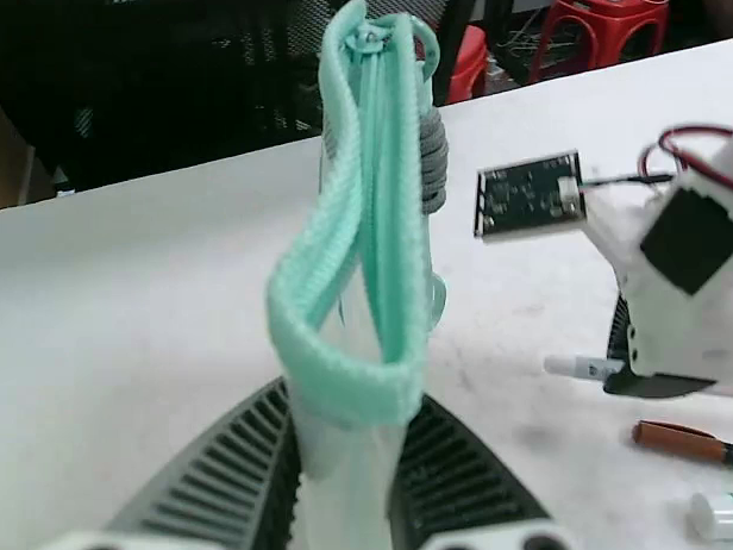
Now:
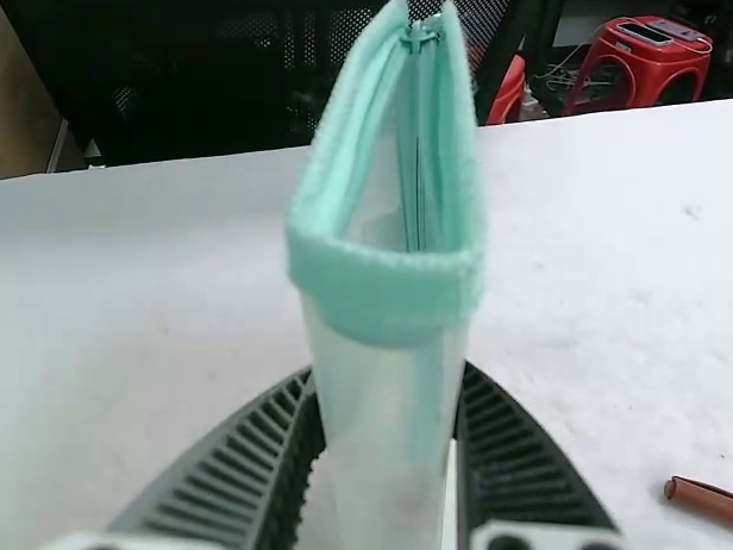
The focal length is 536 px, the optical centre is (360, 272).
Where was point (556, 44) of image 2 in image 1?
[515, 10]
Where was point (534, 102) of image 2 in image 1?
[500, 71]
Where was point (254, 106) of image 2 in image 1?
[215, 112]
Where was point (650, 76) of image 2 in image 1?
[610, 33]
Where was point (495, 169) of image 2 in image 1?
[455, 147]
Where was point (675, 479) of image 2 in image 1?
[641, 423]
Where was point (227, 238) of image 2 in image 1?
[202, 246]
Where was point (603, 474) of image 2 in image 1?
[575, 426]
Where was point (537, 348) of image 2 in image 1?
[506, 316]
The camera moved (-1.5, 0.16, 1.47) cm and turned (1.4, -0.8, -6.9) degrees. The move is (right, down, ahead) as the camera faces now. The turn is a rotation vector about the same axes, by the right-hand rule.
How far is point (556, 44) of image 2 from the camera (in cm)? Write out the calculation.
Match in image 1: (515, 10)
Lens distortion: small
Corrected for the turn = (515, 10) rotated by (-1.4, 0.8, 6.9) degrees = (551, 46)
Shift in x = 551 − 556 = -5 px, too small to triangulate
Estimated depth ≈ 243.6 cm
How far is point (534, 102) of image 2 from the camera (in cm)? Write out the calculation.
Match in image 1: (500, 71)
Lens distortion: small
Corrected for the turn = (500, 71) rotated by (-1.4, 0.8, 6.9) degrees = (529, 104)
Shift in x = 529 − 534 = -5 px, too small to triangulate
Estimated depth ≈ 209.5 cm
